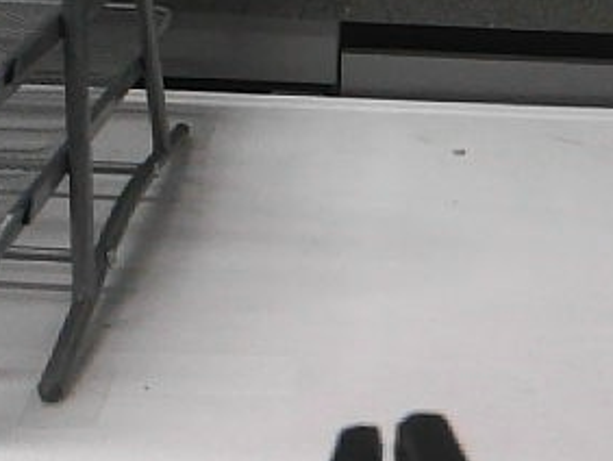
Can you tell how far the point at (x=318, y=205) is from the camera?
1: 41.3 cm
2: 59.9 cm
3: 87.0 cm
2
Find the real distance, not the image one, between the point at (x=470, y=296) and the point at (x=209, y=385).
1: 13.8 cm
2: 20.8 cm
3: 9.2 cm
1
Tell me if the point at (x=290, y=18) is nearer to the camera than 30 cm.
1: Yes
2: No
2
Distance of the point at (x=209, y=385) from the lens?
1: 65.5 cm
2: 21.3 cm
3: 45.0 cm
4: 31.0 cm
3
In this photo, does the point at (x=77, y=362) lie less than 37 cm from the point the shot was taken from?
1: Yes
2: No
2
